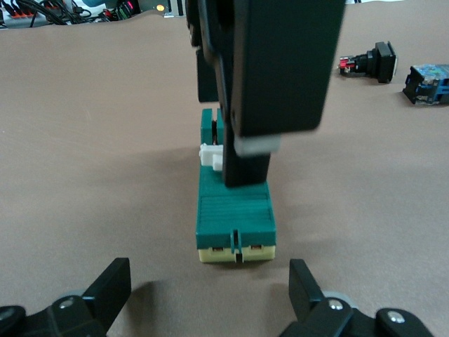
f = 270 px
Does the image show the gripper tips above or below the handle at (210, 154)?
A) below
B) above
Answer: A
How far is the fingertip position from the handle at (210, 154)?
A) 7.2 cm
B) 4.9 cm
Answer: A
